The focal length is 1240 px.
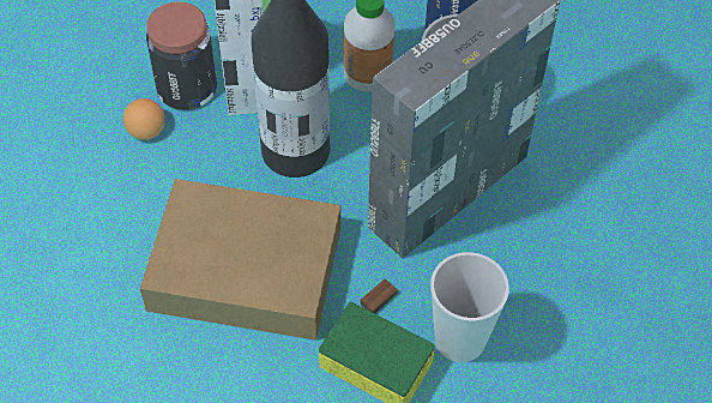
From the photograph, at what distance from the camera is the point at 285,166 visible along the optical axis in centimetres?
132.7

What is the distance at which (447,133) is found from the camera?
3.810 ft

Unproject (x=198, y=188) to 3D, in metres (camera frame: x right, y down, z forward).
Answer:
(-0.163, -0.013, 1.277)

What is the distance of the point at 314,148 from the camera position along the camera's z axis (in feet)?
4.298

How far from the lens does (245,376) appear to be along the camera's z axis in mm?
1215

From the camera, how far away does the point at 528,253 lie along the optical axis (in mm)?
1294

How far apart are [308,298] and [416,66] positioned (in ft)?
0.847

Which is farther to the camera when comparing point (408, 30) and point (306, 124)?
point (408, 30)

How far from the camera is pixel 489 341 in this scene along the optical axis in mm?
1238

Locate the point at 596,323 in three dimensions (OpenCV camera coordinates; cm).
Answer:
(24.2, 12.3, 125.1)

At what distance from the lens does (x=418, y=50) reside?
43.90 inches

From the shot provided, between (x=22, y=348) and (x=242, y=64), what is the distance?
37.1 cm

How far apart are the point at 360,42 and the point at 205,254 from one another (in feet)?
0.963

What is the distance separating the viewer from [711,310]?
126.0cm

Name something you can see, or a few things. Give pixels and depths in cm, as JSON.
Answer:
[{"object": "jar", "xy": [181, 55], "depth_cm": 131.2}, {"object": "ball", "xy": [144, 119], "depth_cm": 133.5}, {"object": "bottle", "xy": [291, 72], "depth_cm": 119.3}, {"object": "box", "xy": [237, 30], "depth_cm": 127.2}]

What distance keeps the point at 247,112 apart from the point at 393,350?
352 millimetres
